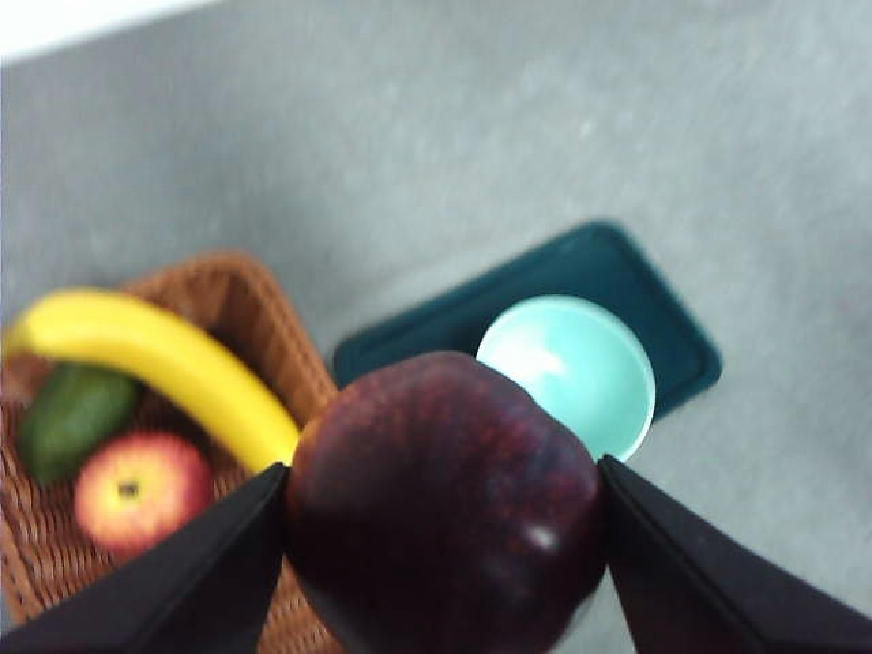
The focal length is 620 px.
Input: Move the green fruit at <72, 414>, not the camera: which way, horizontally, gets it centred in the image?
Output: right
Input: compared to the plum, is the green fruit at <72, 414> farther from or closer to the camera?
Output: farther
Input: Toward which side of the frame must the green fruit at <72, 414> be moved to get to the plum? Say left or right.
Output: right
